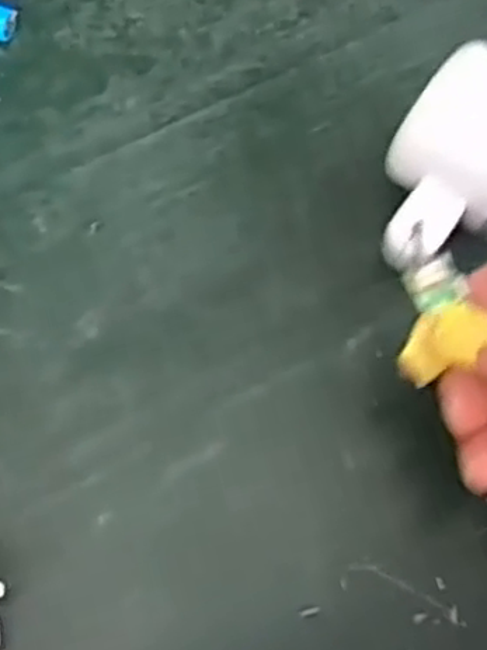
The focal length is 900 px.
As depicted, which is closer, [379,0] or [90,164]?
[90,164]

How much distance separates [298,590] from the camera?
1.027 feet

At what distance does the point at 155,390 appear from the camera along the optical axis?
327 millimetres

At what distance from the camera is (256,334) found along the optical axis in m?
0.336

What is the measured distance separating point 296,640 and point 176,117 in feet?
0.656

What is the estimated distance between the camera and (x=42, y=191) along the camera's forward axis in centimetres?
35.0

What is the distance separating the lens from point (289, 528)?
1.045 feet

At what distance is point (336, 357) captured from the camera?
338mm

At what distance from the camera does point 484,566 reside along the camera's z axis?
1.050 ft

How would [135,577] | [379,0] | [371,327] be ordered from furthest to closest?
[379,0] > [371,327] > [135,577]

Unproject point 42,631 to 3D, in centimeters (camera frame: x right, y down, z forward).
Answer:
(-6.5, 9.7, 30.1)

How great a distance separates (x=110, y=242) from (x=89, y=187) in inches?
1.00

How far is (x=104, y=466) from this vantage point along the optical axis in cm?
31.8

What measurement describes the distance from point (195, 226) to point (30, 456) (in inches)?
4.17

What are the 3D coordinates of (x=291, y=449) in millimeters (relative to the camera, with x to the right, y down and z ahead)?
(16, 42, 326)

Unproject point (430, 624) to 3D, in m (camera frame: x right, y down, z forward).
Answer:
(0.059, 0.094, 0.313)

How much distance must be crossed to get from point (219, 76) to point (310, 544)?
7.48 inches

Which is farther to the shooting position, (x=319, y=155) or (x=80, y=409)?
(x=319, y=155)

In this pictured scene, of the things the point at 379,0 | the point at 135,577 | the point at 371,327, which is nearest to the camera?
the point at 135,577

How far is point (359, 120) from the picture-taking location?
374 millimetres

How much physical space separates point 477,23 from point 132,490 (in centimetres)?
24.6

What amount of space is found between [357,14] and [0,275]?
0.193m
